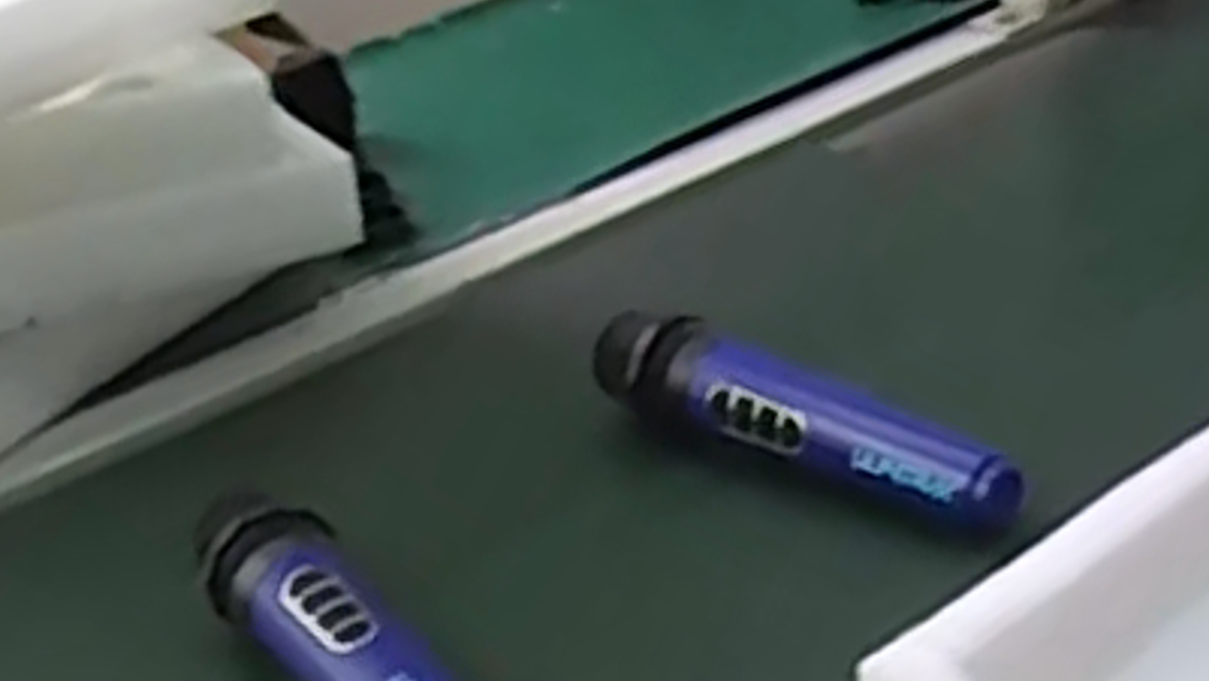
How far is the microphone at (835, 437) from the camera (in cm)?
71.6
